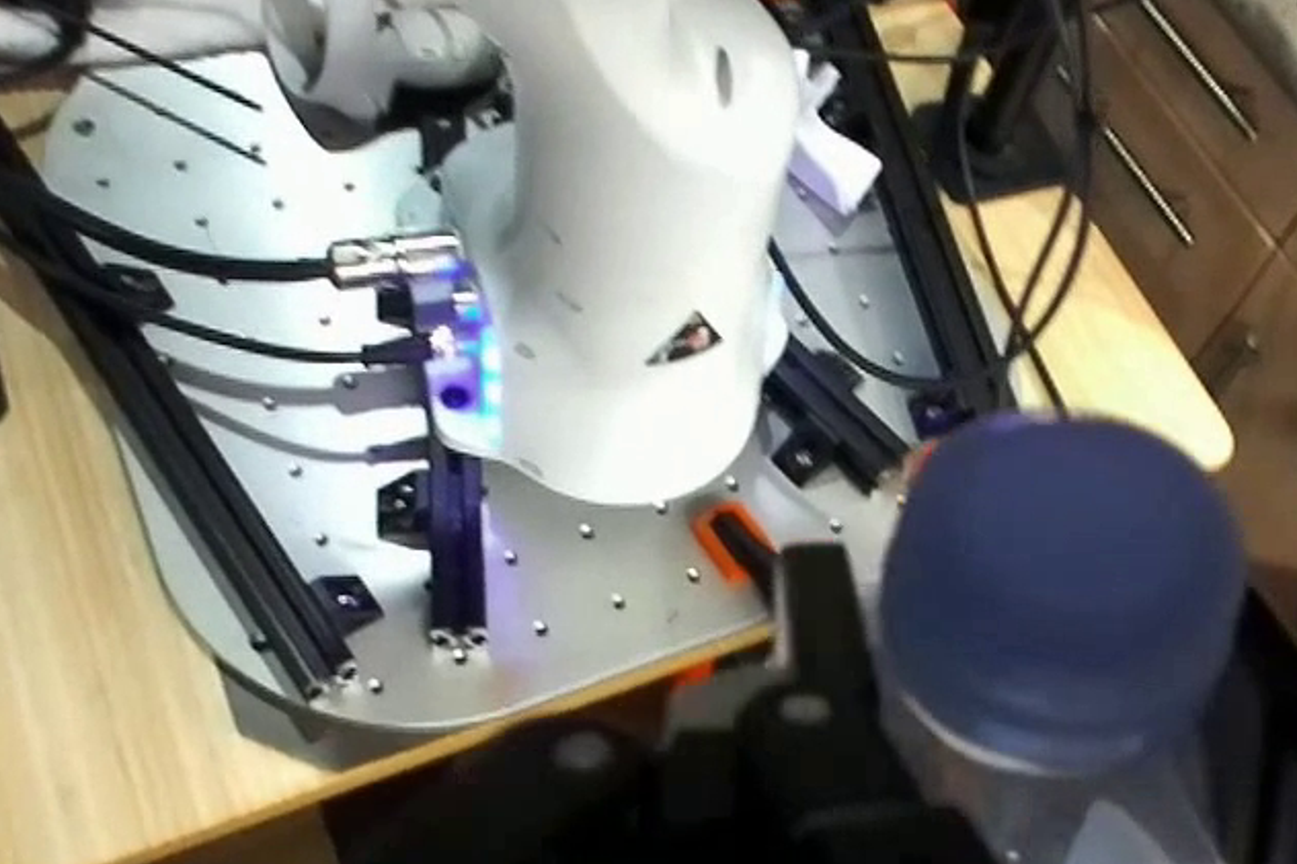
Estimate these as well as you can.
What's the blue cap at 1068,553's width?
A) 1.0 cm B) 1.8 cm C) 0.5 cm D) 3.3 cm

D

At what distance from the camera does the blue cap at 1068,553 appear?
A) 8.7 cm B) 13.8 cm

B

